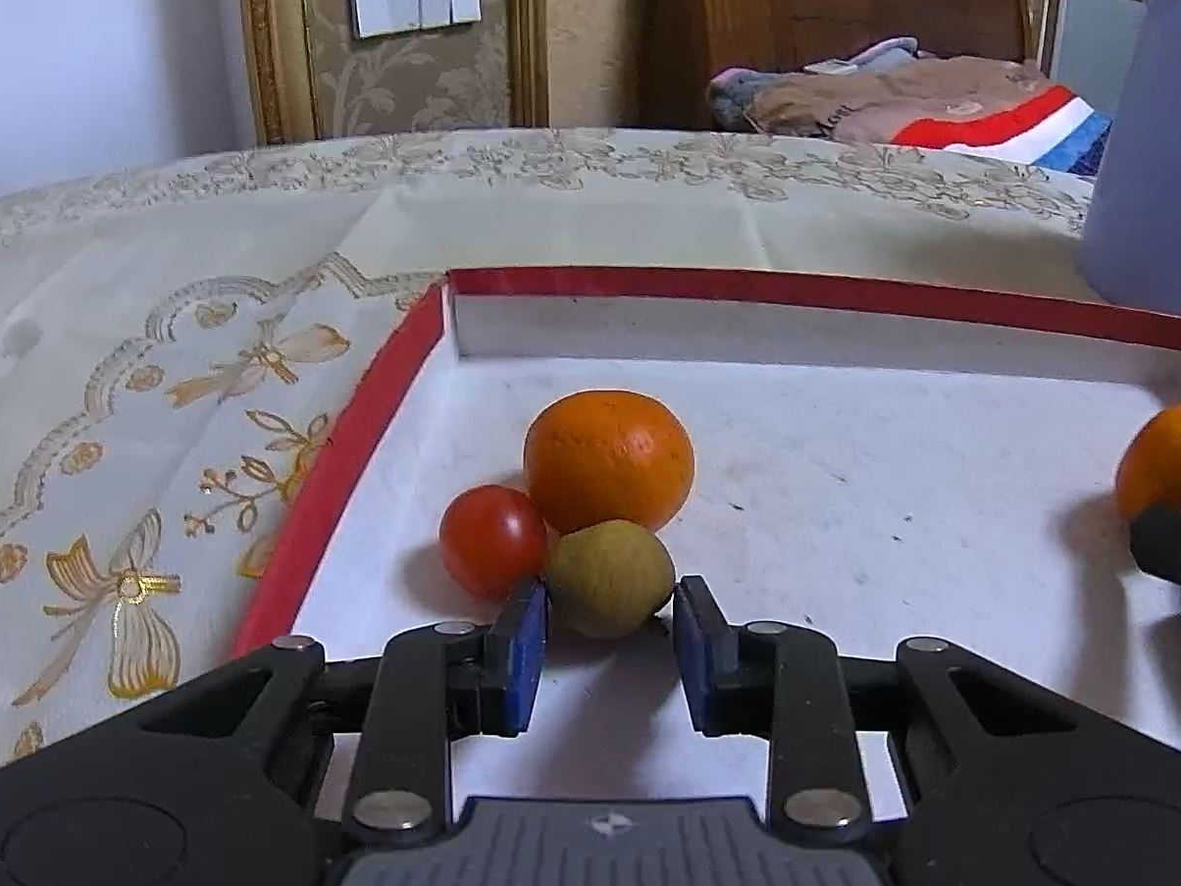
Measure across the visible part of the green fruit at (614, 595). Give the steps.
Actual size: about 2.4 cm
Opposite edges: (597, 525), (624, 635)
Size in the image = sqrt((624 - 597)^2 + (635 - 525)^2) = 113 px
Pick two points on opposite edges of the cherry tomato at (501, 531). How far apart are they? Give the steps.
Actual size: about 2.6 cm
Opposite edges: (447, 571), (534, 508)
Size in the image = sqrt((534 - 447)^2 + (571 - 508)^2) = 107 px
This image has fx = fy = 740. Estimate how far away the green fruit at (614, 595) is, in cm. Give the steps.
Depth = focal length * actual size / size in the image = 740 * 2.4 / 113 = 15.7 cm
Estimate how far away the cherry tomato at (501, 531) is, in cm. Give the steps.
Depth = focal length * actual size / size in the image = 740 * 2.6 / 107 = 18.0 cm
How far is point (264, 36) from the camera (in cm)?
65.8
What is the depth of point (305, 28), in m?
0.696
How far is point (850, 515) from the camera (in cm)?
20.3
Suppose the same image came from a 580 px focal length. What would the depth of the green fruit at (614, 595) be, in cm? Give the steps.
Depth = focal length * actual size / size in the image = 580 * 2.4 / 113 = 12.3 cm
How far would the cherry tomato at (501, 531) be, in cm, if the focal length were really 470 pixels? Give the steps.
Depth = focal length * actual size / size in the image = 470 * 2.6 / 107 = 11.4 cm
